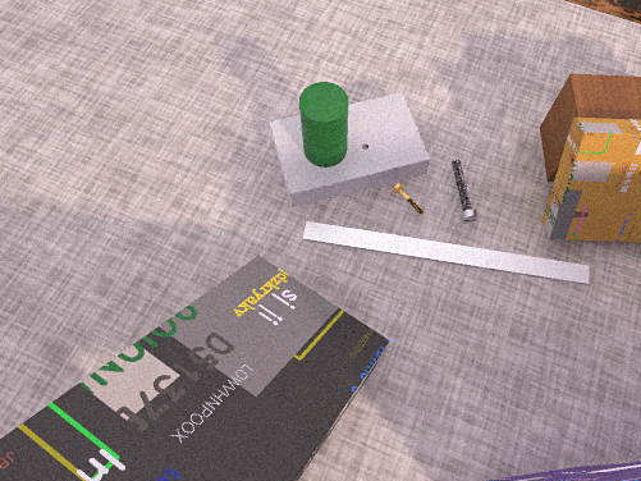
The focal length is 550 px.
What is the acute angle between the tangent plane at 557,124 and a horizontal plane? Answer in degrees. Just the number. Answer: 90
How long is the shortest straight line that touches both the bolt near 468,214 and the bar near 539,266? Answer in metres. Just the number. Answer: 0.015
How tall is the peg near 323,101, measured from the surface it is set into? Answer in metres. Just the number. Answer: 0.048
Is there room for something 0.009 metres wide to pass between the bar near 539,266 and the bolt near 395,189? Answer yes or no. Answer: Yes
